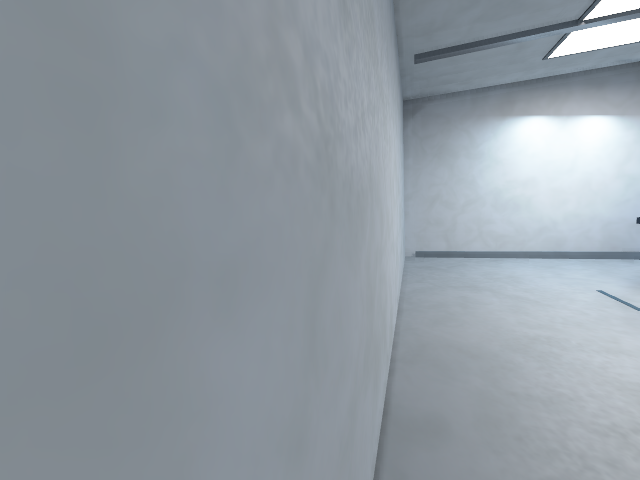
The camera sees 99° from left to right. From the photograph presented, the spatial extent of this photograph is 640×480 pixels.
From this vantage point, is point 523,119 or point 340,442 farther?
point 523,119

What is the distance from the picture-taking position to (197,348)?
214 millimetres

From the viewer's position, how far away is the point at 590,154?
14.735 feet

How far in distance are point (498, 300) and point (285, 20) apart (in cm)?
336.5

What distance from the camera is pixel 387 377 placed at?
1.71m

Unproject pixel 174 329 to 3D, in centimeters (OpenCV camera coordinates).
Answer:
(-10.3, 6.3, 19.4)

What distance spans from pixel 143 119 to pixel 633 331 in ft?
10.91

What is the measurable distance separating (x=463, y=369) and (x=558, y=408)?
0.47 m

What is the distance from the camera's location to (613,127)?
14.300 ft

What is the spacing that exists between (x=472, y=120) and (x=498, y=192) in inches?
54.62

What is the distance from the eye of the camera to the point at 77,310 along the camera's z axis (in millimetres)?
138

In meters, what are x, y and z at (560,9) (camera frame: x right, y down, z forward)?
(2.564, -2.457, 2.918)

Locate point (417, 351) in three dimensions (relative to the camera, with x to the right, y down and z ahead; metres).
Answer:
(0.717, 0.820, 2.012)

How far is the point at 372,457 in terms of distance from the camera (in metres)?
1.08

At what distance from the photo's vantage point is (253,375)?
28.8 cm

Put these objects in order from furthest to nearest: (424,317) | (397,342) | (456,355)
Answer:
(424,317) → (397,342) → (456,355)

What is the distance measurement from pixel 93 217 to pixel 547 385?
7.217 feet

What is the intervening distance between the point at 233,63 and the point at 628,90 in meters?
6.65

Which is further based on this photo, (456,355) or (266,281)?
(456,355)

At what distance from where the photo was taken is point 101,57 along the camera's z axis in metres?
0.15

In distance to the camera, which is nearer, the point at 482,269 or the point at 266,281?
the point at 266,281

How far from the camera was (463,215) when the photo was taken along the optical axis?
5199 mm

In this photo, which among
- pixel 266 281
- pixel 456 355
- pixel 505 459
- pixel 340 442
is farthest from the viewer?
pixel 456 355
